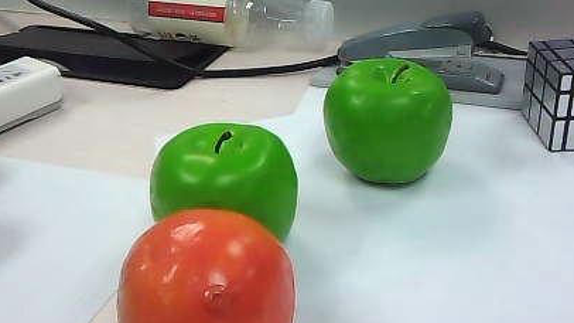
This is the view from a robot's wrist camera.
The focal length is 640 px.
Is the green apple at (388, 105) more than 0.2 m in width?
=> No.
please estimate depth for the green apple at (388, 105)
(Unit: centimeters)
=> Roughly 37.7 cm.
